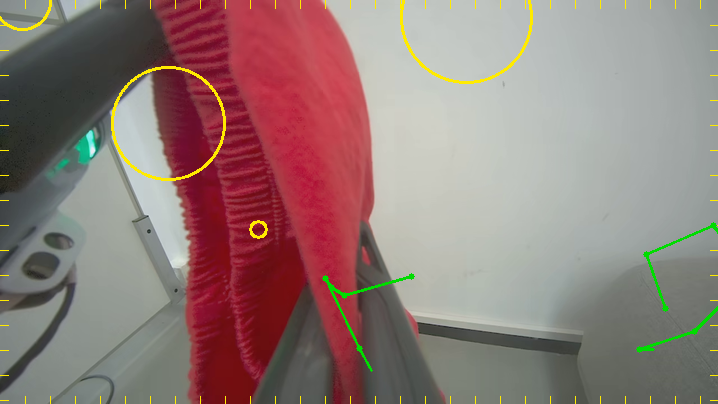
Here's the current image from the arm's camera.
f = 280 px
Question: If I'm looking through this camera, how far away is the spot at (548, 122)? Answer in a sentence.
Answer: The camera is separated from the spot at (548, 122) by 17.8 in.

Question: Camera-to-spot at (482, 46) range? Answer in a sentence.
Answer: Looking through the camera, the spot at (482, 46) is about 17.2 in away.

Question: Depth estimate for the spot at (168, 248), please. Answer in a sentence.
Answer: Looking through the camera, the spot at (168, 248) is about 33.4 in away.

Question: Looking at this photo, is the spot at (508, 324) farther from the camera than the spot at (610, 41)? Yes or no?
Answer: Yes

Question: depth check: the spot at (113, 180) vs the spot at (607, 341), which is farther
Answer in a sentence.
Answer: Measured from the camera, the farther of the spot at (113, 180) and the spot at (607, 341) is the spot at (113, 180).

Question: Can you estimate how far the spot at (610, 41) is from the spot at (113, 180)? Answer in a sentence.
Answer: The real-world distance between the spot at (113, 180) and the spot at (610, 41) is approximately 42.5 in.

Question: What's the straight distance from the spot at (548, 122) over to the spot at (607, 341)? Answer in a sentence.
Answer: The real-world distance between the spot at (548, 122) and the spot at (607, 341) is approximately 13.1 in.

